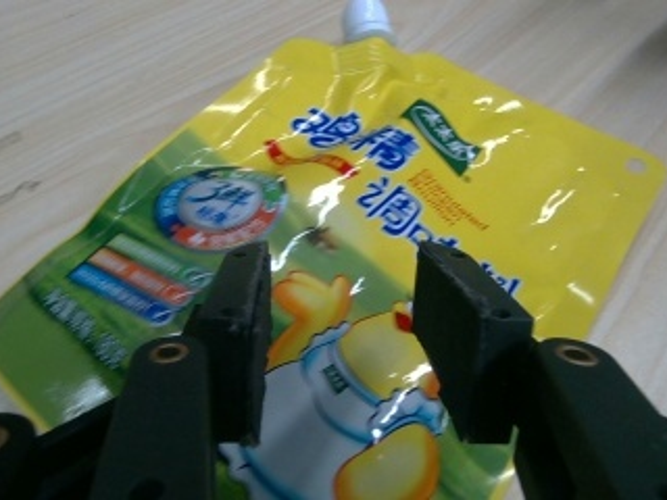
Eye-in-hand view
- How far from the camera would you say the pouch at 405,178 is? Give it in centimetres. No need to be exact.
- Around 16 cm.
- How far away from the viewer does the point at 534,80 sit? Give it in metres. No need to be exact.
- 0.23 m or so.
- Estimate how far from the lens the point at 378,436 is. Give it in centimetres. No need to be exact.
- Around 12 cm.
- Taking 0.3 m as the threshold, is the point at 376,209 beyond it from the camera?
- No
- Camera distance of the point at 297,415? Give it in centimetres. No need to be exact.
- Depth: 11 cm.
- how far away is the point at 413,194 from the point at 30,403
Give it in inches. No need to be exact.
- ~5 in
